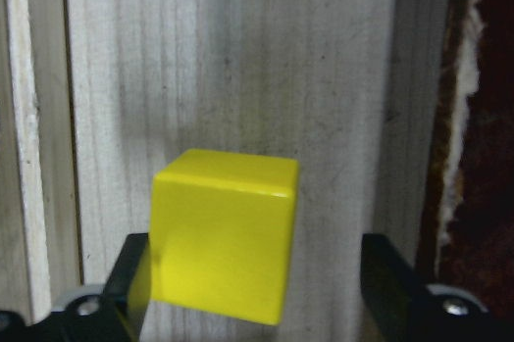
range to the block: 15.9 centimeters
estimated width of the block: 5.0 centimeters
